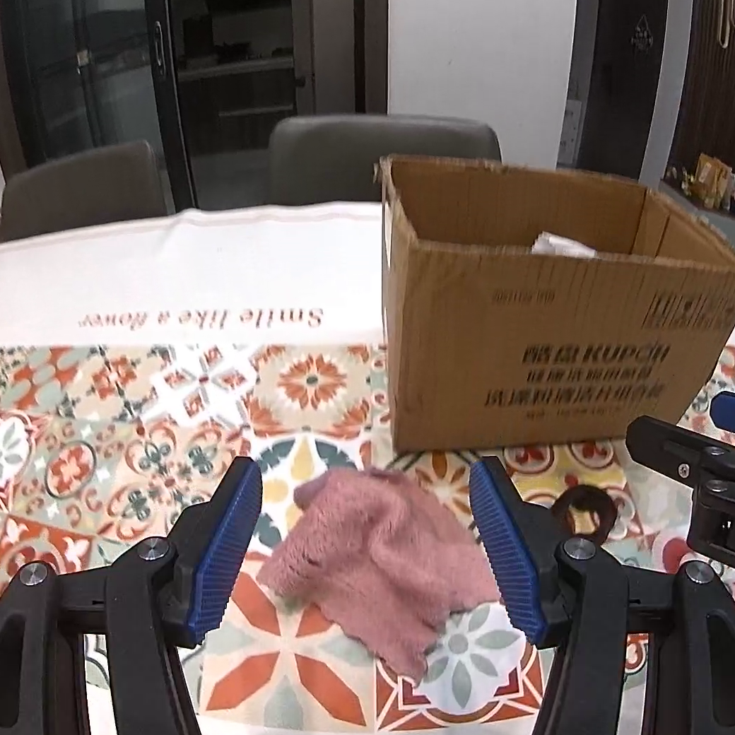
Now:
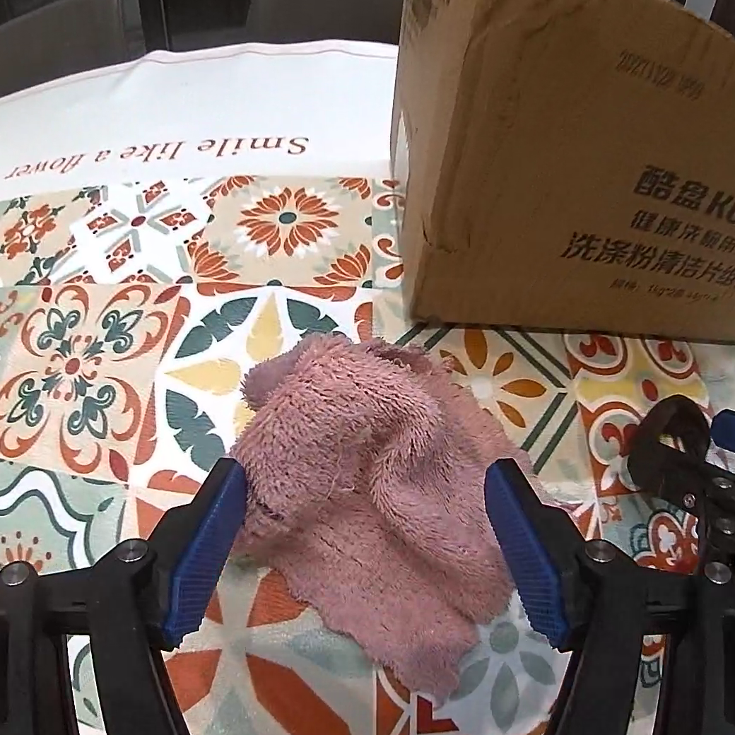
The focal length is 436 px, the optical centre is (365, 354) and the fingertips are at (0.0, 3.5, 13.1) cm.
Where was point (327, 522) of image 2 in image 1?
[344, 570]
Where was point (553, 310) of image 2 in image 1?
[492, 436]
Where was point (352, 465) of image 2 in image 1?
[358, 535]
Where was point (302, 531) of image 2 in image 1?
[330, 576]
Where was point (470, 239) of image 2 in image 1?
[422, 405]
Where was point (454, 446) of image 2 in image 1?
[418, 525]
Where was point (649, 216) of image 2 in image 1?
[539, 373]
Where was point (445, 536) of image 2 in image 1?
[413, 577]
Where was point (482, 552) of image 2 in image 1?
[437, 586]
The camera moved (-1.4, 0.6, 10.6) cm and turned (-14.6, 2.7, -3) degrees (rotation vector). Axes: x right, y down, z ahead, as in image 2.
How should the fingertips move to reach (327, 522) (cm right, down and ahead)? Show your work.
In image 1: (344, 570)
Lens distortion: too large to triangulate
Depth by eye: about 11.9 cm
Right of the camera: about -1.1 cm
Down from the camera: about 4.9 cm
Offset = (right, down, depth) - fingertips = (-1.1, 4.9, 11.9) - (0.0, 3.5, 13.1) = (-1.1, 1.4, -1.2) cm
Between the fingers? maybe
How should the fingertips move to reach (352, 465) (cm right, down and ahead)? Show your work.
In image 1: (358, 535)
Lens distortion: too large to triangulate
Depth by eye: about 11.7 cm
Right of the camera = (x - centre x) * depth / focal length = (352 - 365) * 11.7 / 436 = -0.3 cm
Down from the camera = (y - centre y) * depth / focal length = (465 - 354) * 11.7 / 436 = 3.0 cm
Offset = (right, down, depth) - fingertips = (-0.3, 3.0, 11.7) - (0.0, 3.5, 13.1) = (-0.3, -0.5, -1.4) cm
Between the fingers? yes
